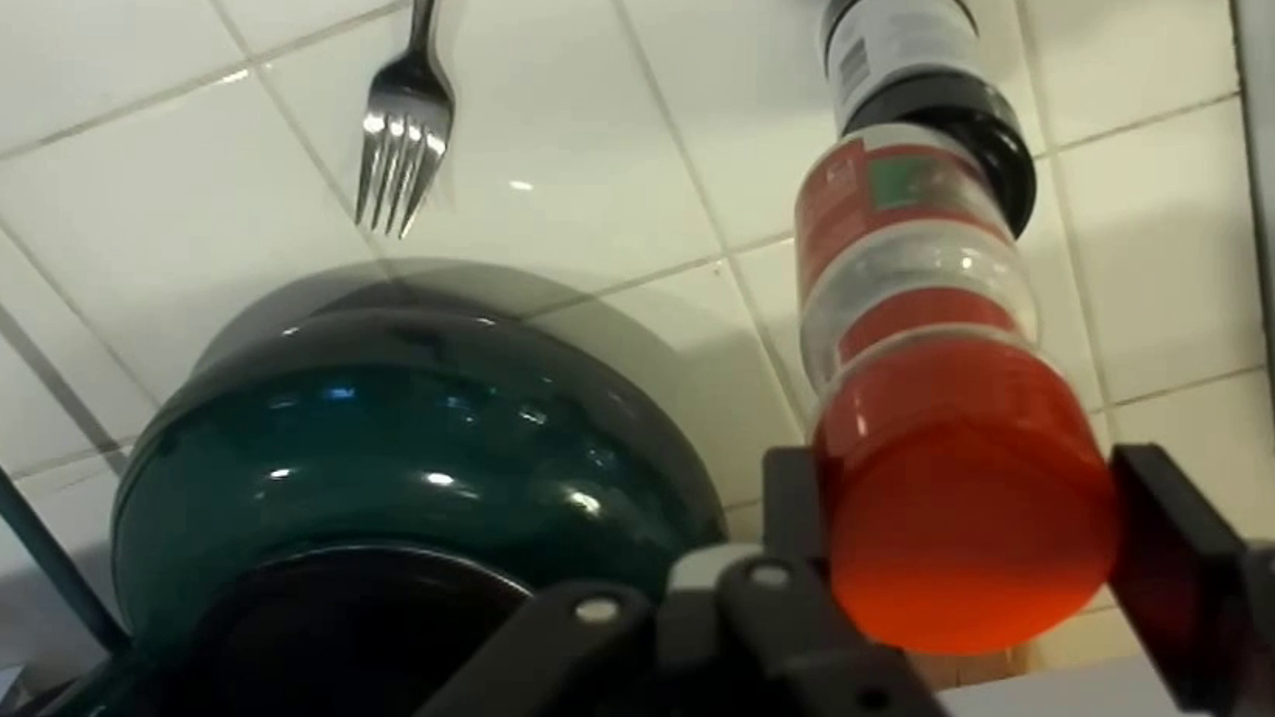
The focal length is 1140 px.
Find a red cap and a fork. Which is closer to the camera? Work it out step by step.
Red cap: pixel (974, 531), depth: about 15.4 cm
Fork: pixel (408, 109), depth: about 34.2 cm
Comparison: 15.4 < 34.2
Closer to the camera: red cap
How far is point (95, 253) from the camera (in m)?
0.38
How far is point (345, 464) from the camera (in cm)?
34.2
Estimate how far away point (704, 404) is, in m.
0.42
